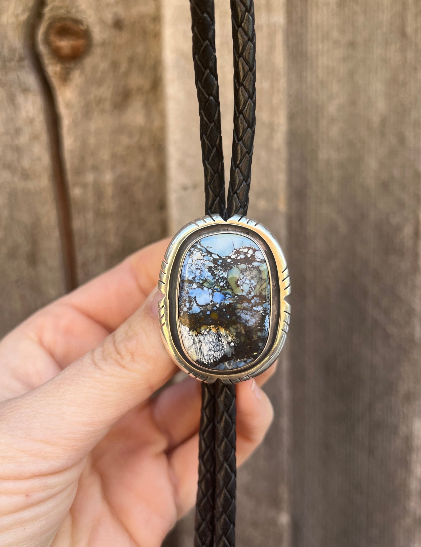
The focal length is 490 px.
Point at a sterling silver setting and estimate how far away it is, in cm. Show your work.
Location: (173, 295)
Endpoints: (217, 215), (225, 382)
Apparent size = √((225 - 217)² + (382 - 215)²) = 167 px
True size ≈ 5.1 cm
Depth = focal length · true size / apparent size = 490 · 5.1 / 167 = 15.0 cm
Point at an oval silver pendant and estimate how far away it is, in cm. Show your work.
Location: (224, 299)
Endpoints: (217, 215), (224, 381)
Apparent size = √((224 - 217)² + (381 - 215)²) = 166 px
True size ≈ 5.0 cm
Depth = focal length · true size / apparent size = 490 · 5.0 / 166 = 14.8 cm
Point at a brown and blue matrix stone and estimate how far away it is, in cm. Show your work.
Location: (224, 302)
Endpoints: (223, 370), (225, 233)
Apparent size = √((225 - 223)² + (370 - 233)²) = 137 px
True size ≈ 4.1 cm
Depth = focal length · true size / apparent size = 490 · 4.1 / 137 = 14.7 cm
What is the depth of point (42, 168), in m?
0.204
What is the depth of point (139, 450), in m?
0.190
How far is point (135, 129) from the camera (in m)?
0.202
